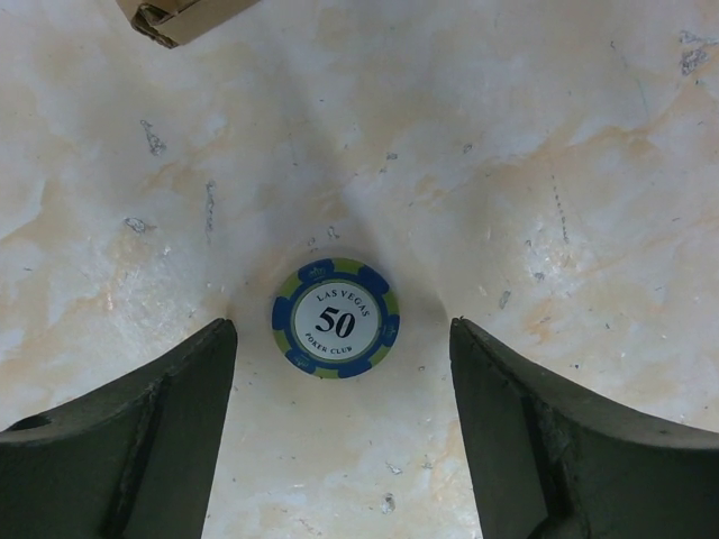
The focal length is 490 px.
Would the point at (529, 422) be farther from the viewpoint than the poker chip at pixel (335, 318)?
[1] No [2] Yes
1
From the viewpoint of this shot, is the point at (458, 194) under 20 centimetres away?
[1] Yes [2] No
1
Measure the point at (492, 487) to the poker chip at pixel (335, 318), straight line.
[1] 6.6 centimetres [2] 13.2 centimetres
1
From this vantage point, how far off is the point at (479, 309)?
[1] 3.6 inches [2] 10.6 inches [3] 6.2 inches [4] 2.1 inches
3
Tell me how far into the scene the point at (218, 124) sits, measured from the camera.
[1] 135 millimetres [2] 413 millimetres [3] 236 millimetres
1
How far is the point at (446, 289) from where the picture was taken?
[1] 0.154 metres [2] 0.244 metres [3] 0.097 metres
1
